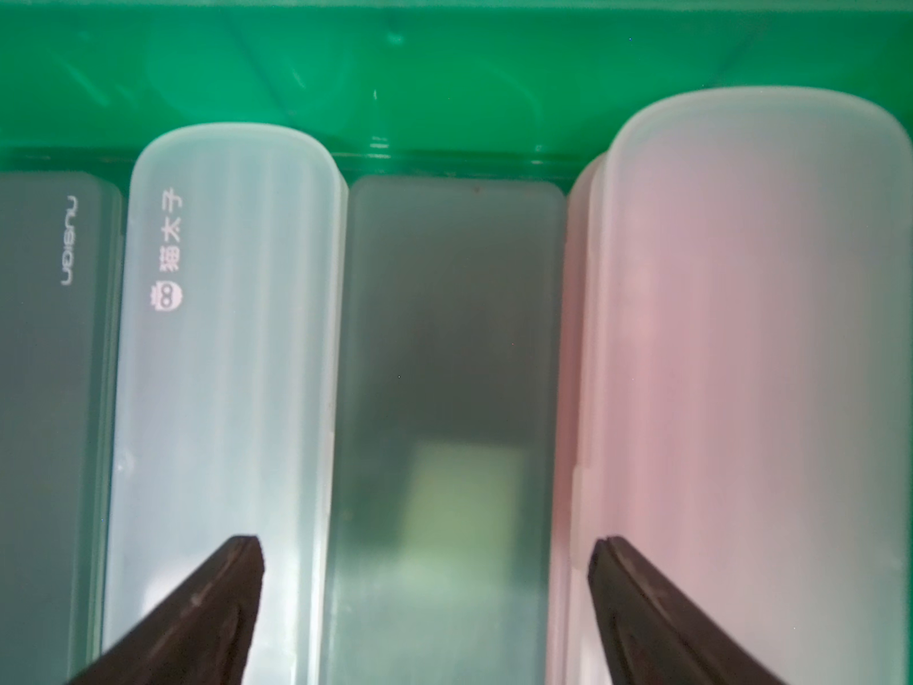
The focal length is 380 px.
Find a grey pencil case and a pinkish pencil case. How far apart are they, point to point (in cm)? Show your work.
Grey pencil case: pixel (451, 356), depth ≈ 11.9 cm
Pinkish pencil case: pixel (747, 385), depth ≈ 10.3 cm
Difference across the image ≈ 8.0 cm
Depth difference = 11.9 − 10.3 = 1.6 cm
Straight-line distance = √(difference across the image² + depth difference²) = √(8.0² + 1.6²) = 8.2 cm
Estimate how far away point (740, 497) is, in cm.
10.0
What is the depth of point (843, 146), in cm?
10.3
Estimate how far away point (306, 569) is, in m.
0.120
